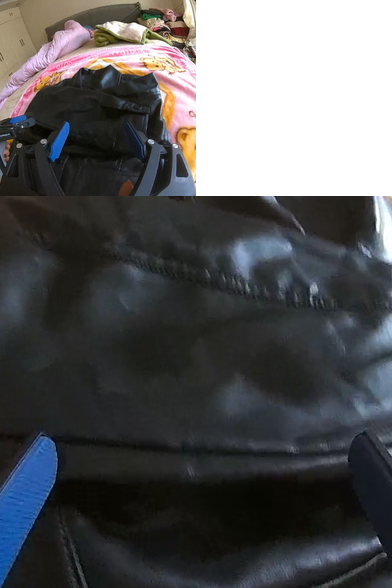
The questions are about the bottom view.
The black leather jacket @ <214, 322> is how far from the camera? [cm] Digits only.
17.8

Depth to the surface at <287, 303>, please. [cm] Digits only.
19.5

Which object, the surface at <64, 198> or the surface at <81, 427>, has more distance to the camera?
surface at <64, 198>

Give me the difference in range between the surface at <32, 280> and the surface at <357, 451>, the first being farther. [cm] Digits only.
5.6

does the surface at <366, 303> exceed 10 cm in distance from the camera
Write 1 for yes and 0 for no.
1

